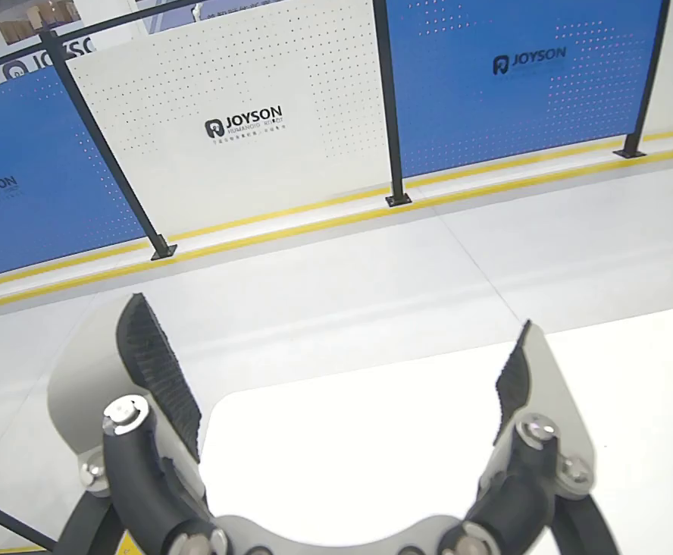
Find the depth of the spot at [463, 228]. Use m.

1.79 m

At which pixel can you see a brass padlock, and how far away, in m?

Brass padlock not found

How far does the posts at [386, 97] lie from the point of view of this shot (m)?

1.89 m

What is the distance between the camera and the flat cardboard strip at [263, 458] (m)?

Not in frame

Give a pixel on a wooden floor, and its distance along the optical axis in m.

No wooden floor in view

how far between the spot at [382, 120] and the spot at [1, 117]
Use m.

1.91 m

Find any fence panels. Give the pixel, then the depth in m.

[518, 110], 1.97 m

